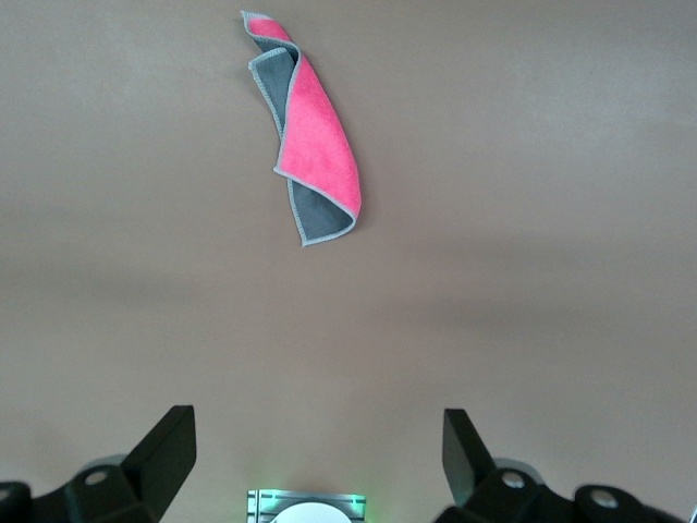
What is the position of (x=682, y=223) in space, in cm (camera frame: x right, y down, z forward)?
(44.7, -5.3, 56.4)

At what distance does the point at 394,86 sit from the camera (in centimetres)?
50.9

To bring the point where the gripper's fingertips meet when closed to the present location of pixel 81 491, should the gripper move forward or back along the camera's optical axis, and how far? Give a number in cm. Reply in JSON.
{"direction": "back", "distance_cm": 6.5}

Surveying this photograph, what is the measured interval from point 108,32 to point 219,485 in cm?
65.9

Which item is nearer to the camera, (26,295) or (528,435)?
(26,295)

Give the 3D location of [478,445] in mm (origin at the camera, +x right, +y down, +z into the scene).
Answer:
(37, 53, 122)

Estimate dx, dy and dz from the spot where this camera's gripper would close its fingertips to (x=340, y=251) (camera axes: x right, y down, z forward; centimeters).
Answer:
(-0.4, -7.6, 40.2)

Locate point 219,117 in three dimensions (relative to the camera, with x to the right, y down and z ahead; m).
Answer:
(-0.162, -0.179, 0.515)

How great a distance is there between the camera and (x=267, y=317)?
1.937 ft

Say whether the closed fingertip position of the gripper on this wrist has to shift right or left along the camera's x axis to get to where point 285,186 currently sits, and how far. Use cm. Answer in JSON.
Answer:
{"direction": "left", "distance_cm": 7.3}

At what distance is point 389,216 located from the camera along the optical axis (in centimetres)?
55.4

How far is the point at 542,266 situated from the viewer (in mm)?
578

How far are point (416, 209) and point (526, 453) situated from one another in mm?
435

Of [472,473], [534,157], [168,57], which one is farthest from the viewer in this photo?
[534,157]

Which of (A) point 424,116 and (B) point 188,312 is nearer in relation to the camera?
(A) point 424,116

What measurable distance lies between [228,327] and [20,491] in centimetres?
49.8

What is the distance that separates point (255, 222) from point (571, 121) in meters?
0.421

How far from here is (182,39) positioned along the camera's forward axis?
489 mm

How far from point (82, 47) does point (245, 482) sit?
0.649m

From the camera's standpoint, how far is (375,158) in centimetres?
53.3

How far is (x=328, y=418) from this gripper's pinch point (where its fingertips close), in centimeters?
51.0

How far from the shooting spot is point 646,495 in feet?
2.263

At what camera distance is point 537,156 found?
53.5 cm

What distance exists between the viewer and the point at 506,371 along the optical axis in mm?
622

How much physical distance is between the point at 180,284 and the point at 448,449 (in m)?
0.509

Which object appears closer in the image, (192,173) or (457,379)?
(192,173)

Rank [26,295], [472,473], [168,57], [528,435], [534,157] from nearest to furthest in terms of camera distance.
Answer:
[472,473], [168,57], [534,157], [26,295], [528,435]
